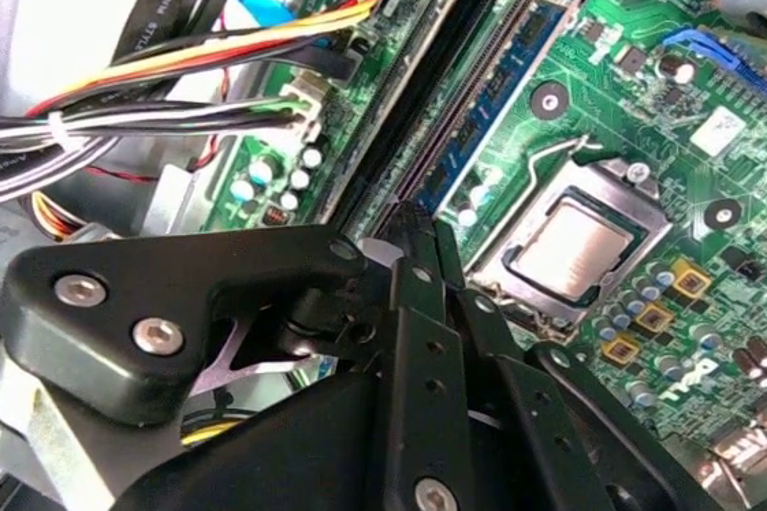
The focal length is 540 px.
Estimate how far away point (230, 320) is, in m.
0.099
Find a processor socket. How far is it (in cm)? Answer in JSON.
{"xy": [566, 246], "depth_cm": 19.0}
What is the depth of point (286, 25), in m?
0.124
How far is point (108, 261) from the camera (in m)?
0.082
